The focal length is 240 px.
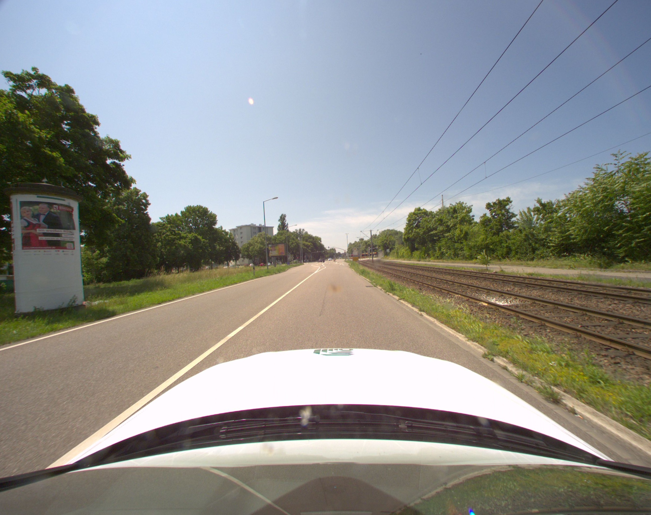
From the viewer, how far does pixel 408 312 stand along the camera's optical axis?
22.1 ft

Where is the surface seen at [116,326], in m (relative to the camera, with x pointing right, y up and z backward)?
(-5.41, -1.76, -6.16)

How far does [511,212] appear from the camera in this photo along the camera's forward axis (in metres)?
26.2

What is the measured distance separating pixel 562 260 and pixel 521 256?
14.8ft

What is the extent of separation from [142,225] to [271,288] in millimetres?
35940

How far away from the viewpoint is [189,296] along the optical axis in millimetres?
11307

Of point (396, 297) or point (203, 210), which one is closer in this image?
point (396, 297)

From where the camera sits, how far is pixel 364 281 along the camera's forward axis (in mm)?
15946

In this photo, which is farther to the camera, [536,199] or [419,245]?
[419,245]

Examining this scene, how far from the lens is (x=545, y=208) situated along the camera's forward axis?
20576mm

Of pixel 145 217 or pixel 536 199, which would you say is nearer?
pixel 536 199

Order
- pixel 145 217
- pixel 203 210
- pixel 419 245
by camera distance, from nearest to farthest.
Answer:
pixel 145 217 → pixel 419 245 → pixel 203 210

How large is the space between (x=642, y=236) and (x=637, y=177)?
3.26 metres

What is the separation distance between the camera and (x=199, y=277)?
65.8 ft

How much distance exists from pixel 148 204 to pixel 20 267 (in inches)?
1535

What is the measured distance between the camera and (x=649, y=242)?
46.0 ft

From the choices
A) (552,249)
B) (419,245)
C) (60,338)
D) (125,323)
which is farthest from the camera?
(419,245)

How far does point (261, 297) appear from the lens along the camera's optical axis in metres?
10.1

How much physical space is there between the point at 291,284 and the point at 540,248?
70.7ft

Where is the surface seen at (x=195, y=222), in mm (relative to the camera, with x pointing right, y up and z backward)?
(-42515, 10533, -76827)

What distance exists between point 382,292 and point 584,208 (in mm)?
14704

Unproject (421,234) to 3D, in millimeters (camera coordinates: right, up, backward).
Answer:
(17233, 3918, -45729)

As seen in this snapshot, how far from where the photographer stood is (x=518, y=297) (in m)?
7.82
